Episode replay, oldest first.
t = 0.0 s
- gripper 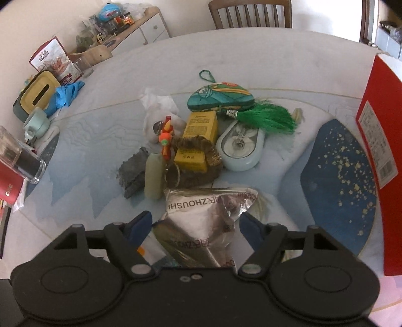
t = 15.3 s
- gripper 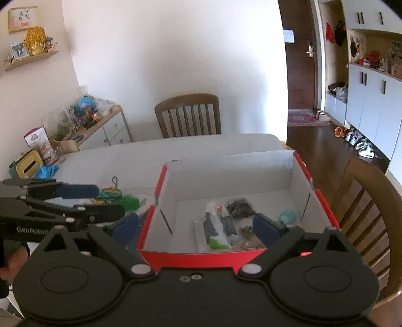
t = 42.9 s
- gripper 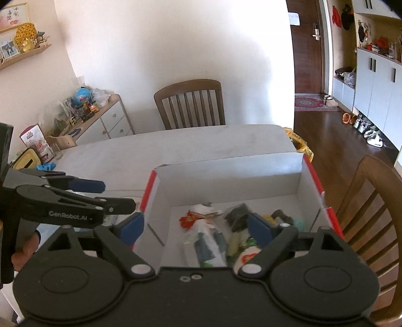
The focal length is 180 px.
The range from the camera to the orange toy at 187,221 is 346mm.
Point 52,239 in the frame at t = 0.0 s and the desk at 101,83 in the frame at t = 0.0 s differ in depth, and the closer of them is point 52,239 in the frame at t = 0.0 s.
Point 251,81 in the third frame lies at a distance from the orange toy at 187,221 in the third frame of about 1110mm.
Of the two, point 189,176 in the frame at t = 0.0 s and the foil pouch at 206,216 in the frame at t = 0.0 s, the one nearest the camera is the foil pouch at 206,216 in the frame at t = 0.0 s.
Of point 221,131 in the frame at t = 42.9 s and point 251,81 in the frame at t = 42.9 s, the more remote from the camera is point 251,81 in the frame at t = 42.9 s.
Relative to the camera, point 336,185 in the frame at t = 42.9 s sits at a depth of 1184mm.
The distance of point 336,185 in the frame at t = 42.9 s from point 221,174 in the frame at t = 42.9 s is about 1365mm.
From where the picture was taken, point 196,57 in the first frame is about 352mm away.
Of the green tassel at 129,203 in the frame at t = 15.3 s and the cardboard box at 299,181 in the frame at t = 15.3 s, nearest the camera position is the cardboard box.
